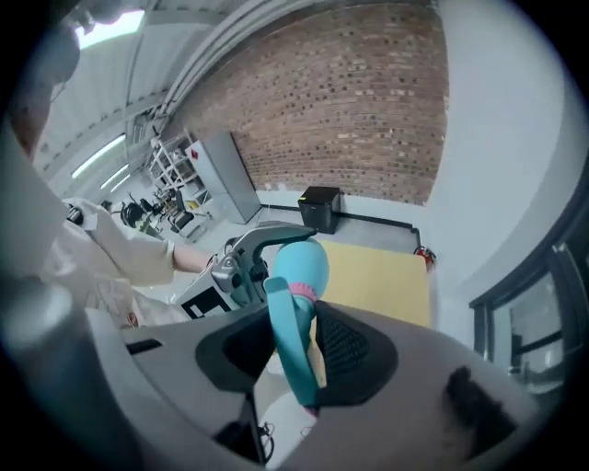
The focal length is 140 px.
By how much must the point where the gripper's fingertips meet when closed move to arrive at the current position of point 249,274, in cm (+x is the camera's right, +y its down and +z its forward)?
(-6.0, 0.1, 8.1)

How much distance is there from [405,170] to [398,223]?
2.381 feet

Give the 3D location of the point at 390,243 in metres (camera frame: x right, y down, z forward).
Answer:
(1.167, 0.089, 1.544)

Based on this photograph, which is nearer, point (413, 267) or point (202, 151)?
point (413, 267)

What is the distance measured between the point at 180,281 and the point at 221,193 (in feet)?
5.461

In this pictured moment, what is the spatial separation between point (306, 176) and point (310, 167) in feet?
0.515

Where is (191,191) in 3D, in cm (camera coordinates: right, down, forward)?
(-251.5, -106.2, 276.9)

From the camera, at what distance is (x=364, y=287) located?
0.558 metres

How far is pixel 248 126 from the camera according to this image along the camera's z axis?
1.649 meters

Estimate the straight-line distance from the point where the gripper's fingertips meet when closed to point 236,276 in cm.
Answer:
9.1

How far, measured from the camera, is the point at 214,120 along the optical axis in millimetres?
1759

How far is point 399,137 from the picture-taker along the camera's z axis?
0.997 metres

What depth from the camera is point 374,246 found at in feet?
5.178

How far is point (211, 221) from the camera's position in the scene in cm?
303.9

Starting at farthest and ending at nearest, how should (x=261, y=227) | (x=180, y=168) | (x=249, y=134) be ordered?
(x=180, y=168) > (x=249, y=134) > (x=261, y=227)

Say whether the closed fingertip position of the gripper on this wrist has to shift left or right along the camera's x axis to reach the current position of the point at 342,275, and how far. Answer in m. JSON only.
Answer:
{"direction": "right", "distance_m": 0.224}

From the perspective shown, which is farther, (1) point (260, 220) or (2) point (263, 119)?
(1) point (260, 220)

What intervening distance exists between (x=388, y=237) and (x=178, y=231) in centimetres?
370.4

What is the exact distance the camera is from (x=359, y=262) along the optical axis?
0.653 m

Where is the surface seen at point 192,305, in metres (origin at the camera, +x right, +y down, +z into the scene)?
(-0.132, 0.089, 0.141)

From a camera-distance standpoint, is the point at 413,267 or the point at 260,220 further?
the point at 260,220

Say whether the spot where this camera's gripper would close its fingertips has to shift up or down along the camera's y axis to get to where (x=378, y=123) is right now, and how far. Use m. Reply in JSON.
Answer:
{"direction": "up", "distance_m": 1.146}

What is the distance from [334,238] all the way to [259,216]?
153.4cm

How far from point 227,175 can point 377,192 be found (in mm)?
2201

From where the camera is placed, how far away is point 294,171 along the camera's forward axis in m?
1.916

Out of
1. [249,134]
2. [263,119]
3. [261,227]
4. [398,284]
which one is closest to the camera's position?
[261,227]

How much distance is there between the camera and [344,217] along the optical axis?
6.720 ft
